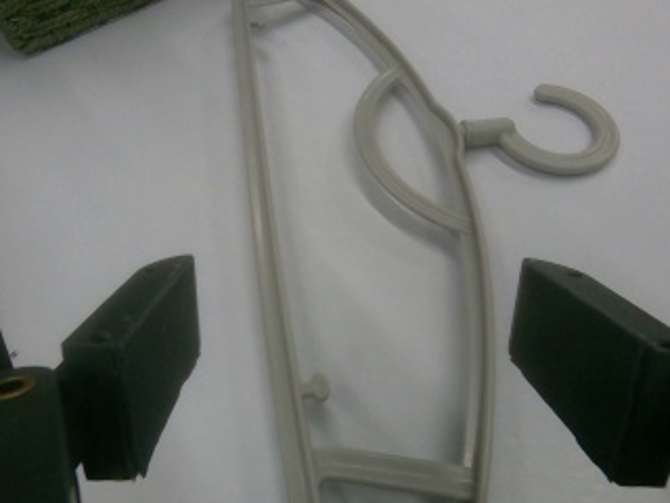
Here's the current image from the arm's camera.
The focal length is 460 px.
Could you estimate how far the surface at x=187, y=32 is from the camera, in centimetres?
30.7
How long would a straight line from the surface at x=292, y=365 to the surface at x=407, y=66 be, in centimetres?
18.6
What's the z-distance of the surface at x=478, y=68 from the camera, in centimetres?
27.7
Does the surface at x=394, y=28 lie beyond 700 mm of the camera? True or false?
False.
